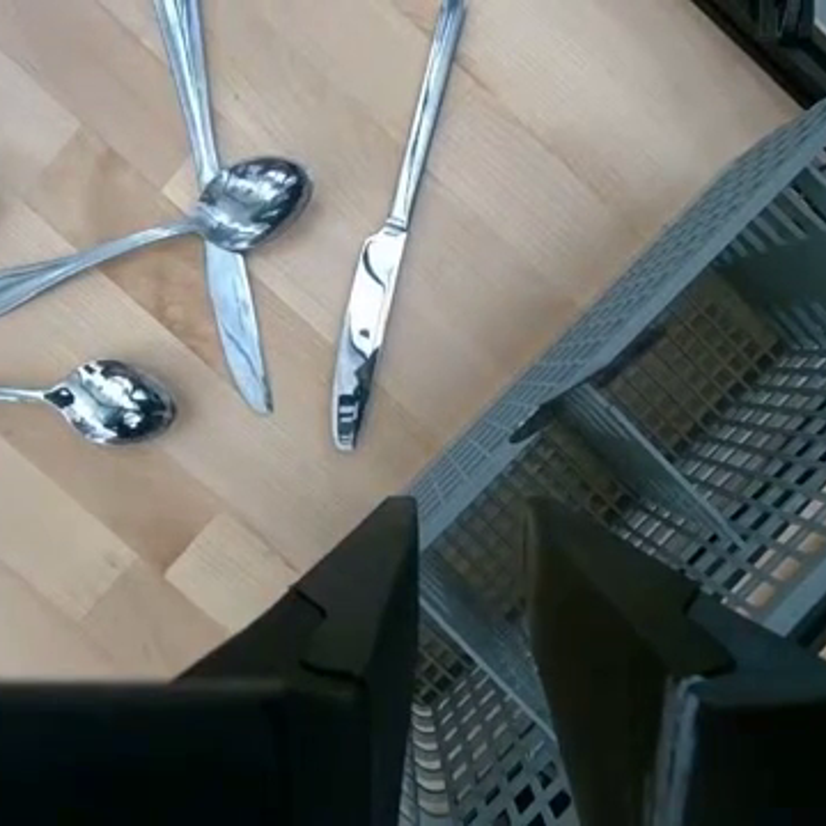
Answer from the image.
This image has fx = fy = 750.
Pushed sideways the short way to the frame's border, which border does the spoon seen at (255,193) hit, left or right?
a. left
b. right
a
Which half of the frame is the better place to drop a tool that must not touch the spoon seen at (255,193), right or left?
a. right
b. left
a
